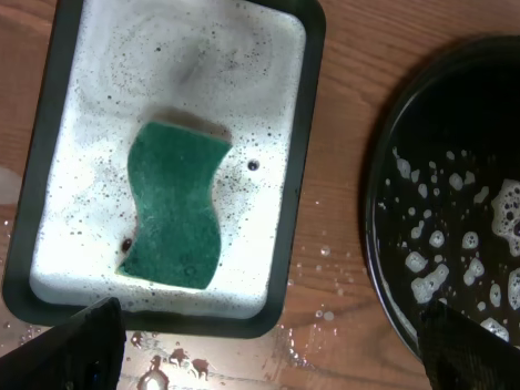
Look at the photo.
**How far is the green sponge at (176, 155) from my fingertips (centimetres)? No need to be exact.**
Distance from the claw tips to the green sponge at (176, 155) is estimated at 19 centimeters.

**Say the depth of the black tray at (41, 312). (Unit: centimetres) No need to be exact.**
The black tray at (41, 312) appears at a camera distance of 24 centimeters.

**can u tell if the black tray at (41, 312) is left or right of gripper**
To reach the black tray at (41, 312), the hand has to go left.

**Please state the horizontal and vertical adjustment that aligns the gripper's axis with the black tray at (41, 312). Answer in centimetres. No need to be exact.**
To line the gripper up with the black tray at (41, 312) in its own frame, it should move 15 centimeters to the left and 11 centimeters down.

